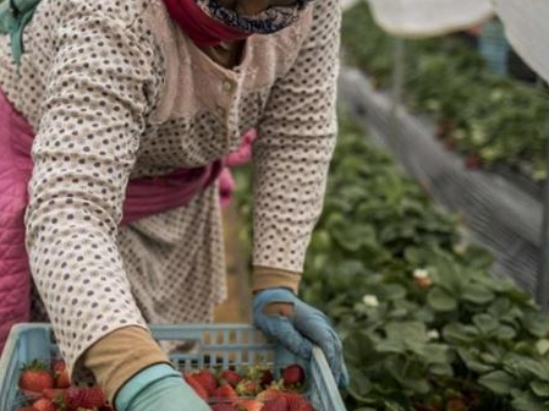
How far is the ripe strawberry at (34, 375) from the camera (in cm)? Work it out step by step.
Opposite edges: (18, 380), (56, 380)
Real span ~ 6.9 cm
Span in the image = 56 - 18 = 38 px
Focal length ~ 850 px
Depth = focal length * real span / span in the image = 850 * 6.9 / 38 = 154.3 cm
